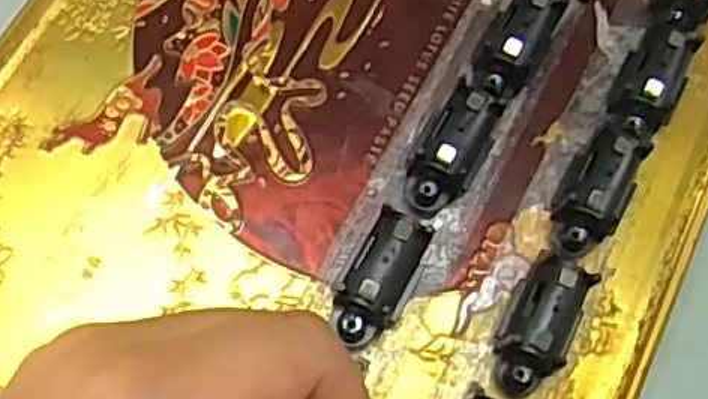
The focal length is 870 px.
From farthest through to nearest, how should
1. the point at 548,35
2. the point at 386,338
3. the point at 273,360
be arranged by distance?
1. the point at 548,35
2. the point at 386,338
3. the point at 273,360

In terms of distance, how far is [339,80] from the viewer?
240 millimetres

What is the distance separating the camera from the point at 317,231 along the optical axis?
8.86 inches

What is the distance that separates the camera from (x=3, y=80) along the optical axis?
0.771 feet

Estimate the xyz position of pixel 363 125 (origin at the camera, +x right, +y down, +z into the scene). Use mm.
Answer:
(3, -20, 236)

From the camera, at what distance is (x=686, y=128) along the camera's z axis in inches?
9.54

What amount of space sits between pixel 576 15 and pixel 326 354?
139 mm

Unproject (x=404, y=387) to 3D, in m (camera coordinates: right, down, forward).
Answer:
(0.012, 0.046, 0.212)

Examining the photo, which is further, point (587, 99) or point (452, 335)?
point (587, 99)

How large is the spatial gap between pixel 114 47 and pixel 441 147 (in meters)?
0.095

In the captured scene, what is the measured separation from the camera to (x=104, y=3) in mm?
245

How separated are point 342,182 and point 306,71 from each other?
0.034 meters

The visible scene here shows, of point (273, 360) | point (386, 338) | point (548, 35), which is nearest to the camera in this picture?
point (273, 360)

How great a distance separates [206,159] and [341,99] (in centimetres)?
4.0

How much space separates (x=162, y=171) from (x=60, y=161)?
0.027 m

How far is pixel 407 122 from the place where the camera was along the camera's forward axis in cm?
23.7

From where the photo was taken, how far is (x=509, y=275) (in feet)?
0.730

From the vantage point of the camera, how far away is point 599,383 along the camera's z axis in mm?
217

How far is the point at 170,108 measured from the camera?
235 millimetres

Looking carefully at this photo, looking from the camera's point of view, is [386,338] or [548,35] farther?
[548,35]

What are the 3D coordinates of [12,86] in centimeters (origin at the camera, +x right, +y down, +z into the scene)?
(-9.1, -3.0, 23.5)

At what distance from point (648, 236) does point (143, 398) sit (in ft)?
0.474
